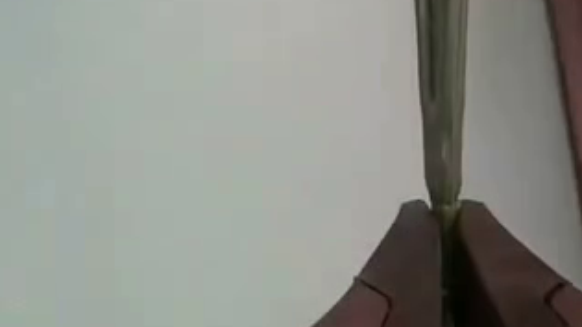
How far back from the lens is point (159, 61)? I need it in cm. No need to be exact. 28
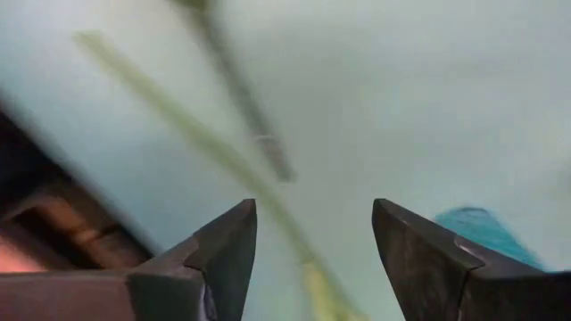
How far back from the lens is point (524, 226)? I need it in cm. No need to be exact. 21
